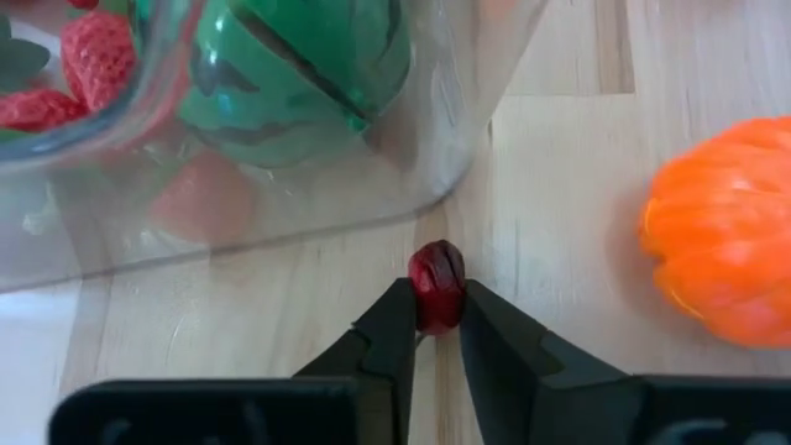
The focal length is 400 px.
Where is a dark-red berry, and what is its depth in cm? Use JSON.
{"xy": [436, 281], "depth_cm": 10.1}
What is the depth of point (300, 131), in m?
0.088
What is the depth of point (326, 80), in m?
0.078
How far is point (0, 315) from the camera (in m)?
0.130
